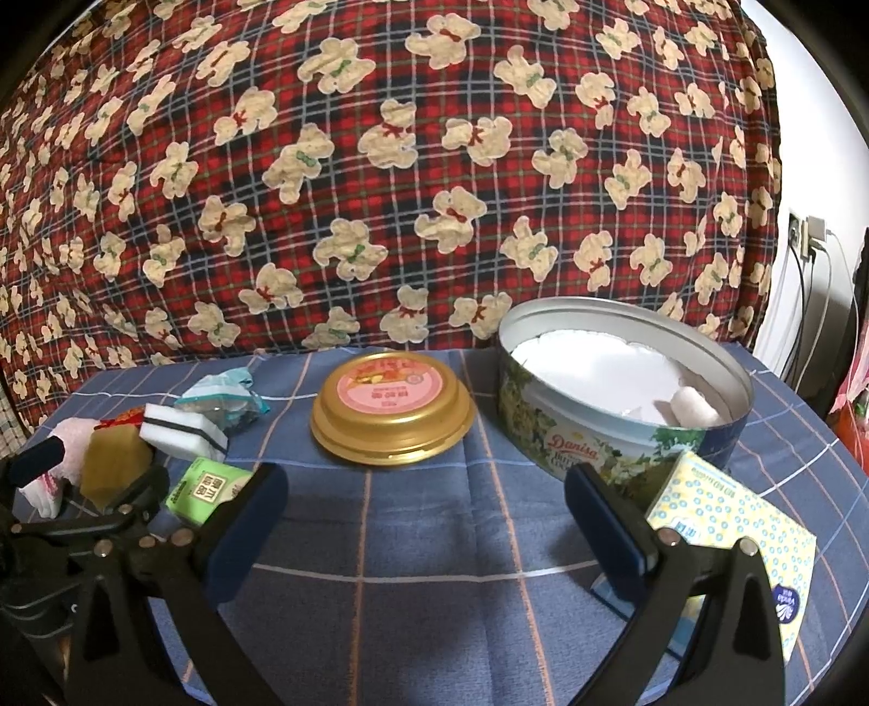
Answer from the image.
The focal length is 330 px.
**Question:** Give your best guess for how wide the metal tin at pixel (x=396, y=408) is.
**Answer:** 11.7 centimeters.

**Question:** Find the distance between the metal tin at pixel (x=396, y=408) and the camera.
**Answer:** 21.4 centimeters.

